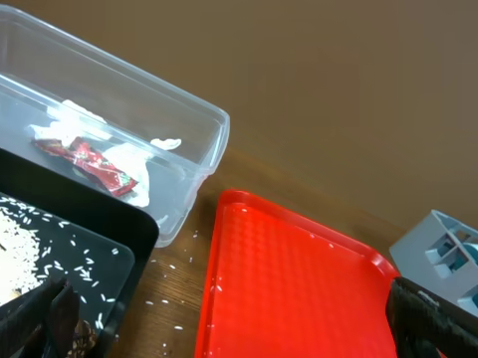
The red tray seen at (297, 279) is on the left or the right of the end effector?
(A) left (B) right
B
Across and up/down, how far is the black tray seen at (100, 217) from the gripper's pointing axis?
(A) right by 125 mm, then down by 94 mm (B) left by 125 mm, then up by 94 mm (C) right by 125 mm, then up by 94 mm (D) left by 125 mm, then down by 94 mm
D
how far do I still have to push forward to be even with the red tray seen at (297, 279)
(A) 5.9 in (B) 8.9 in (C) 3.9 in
B
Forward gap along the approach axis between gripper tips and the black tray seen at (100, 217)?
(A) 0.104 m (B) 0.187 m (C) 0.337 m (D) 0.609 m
B
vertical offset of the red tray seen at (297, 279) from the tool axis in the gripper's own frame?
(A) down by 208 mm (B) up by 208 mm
A
